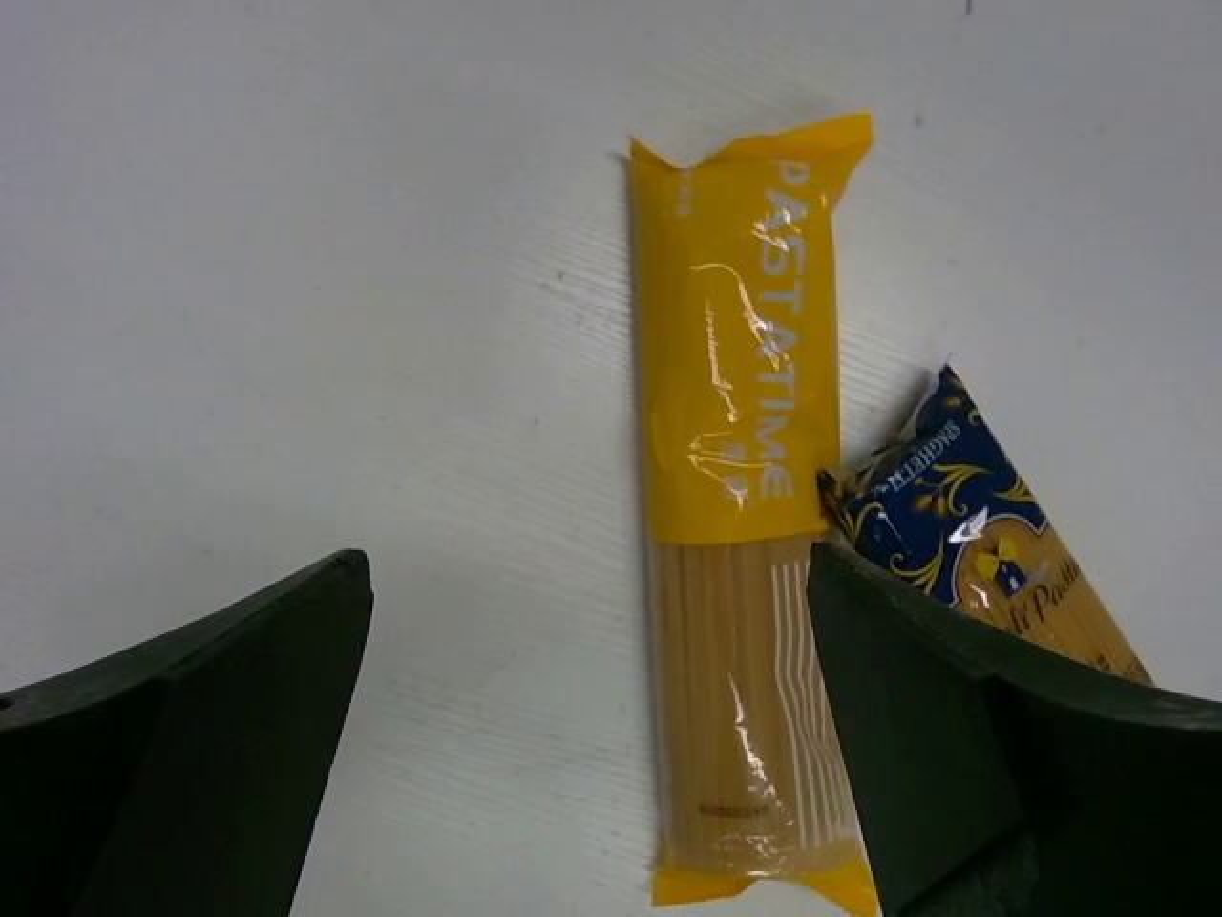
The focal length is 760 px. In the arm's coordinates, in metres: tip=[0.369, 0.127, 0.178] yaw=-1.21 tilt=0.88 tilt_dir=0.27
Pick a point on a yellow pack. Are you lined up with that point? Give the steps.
Yellow pack: at (741, 574)
Going straight down, the gripper lands at: (560, 513)
Error right in the picture ≈ 0.066 m
Error up in the picture ≈ -0.022 m
Picture right, in the arm's axes = (cos(yaw), sin(yaw)) = (cos(-1.21), sin(-1.21)) = (0.353, -0.936)
Picture up, in the arm's axes = (-sin(yaw), cos(yaw)) = (0.936, 0.353)
Move = error right · picture right + error up · picture up = 0.066 · (0.353, -0.936) + (-0.022) · (0.936, 0.353) = (0.003, -0.070) m
Target = tip + move = (0.369, 0.127) + (0.003, -0.070) = (0.372, 0.057) m
Length of the move = √(0.003² + (-0.070)²) = 0.070 m
Lined up (within 0.02 m)? 0.070 ≥ 0.02, so no
